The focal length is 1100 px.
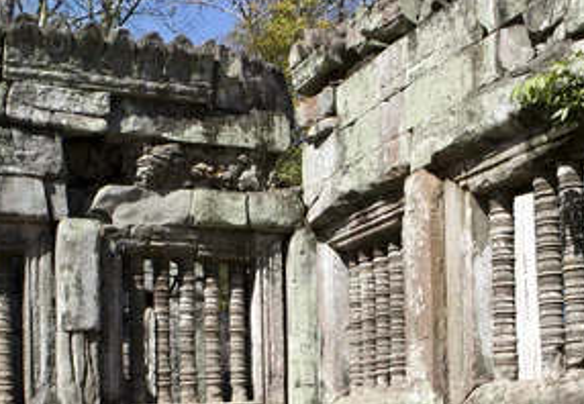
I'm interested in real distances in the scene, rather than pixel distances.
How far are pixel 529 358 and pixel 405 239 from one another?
4.02 ft

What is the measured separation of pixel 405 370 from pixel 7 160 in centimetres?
297

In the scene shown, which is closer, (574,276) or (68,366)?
(574,276)

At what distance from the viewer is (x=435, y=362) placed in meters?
6.26

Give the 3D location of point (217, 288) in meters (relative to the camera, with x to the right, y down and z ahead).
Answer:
(-0.55, 0.64, 8.11)

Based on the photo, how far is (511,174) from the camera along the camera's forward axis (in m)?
5.81

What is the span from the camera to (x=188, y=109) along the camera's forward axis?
8143 millimetres

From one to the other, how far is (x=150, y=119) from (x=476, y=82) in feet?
9.10

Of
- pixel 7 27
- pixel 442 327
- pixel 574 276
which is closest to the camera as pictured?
pixel 574 276

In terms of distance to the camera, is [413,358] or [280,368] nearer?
[413,358]

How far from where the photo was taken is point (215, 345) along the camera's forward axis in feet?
26.2

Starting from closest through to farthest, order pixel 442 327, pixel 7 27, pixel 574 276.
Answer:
pixel 574 276
pixel 442 327
pixel 7 27

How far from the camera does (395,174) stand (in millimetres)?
6837

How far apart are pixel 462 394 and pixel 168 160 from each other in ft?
9.60

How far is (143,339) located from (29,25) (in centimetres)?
232

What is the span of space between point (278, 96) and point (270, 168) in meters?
0.56

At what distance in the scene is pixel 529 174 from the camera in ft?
19.0

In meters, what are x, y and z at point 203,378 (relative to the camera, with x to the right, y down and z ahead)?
(-0.64, 1.28, 7.95)

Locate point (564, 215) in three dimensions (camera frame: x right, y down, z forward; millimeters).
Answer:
(1346, 66, 5423)

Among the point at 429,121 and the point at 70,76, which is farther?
the point at 70,76

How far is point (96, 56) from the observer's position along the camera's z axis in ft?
25.6

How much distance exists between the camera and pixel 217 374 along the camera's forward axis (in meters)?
7.96

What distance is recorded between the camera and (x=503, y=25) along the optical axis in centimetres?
585
